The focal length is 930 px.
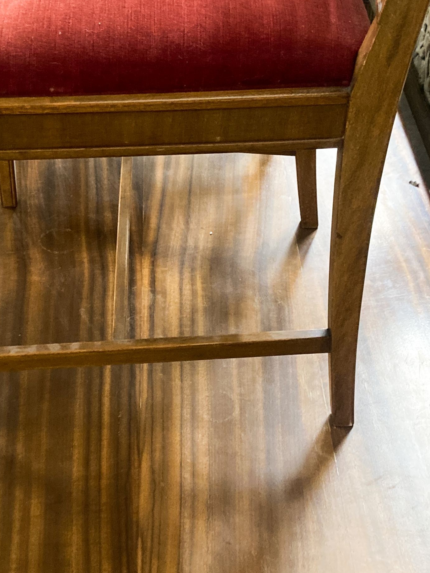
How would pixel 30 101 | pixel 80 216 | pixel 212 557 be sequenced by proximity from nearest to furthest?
1. pixel 30 101
2. pixel 212 557
3. pixel 80 216

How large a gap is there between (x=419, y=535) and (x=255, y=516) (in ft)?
0.57

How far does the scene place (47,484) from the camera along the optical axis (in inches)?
40.1

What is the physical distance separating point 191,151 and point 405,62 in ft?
0.66

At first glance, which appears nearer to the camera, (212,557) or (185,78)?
(185,78)

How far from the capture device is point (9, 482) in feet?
3.34

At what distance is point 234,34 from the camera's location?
0.78 meters

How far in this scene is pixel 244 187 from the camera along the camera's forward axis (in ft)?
4.66

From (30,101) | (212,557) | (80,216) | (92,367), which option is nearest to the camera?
(30,101)

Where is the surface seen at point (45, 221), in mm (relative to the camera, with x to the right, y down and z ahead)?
(-248, -95, 1347)

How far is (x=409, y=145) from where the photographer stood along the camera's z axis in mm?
1475

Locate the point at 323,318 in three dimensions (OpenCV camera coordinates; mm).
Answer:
(140, 41, 1220)

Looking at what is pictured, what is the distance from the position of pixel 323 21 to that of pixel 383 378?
49 centimetres

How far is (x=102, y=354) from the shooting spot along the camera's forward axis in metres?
0.94

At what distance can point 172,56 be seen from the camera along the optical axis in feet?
2.55

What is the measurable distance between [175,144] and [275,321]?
43cm

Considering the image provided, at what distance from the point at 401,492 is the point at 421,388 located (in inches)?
6.1

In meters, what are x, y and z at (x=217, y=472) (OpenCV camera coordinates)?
(0.00, 0.21, 1.05)

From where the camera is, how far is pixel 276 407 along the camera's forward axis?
43.8 inches

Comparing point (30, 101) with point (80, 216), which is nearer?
point (30, 101)

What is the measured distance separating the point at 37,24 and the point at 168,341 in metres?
0.34

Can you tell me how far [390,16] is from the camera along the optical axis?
0.79 meters
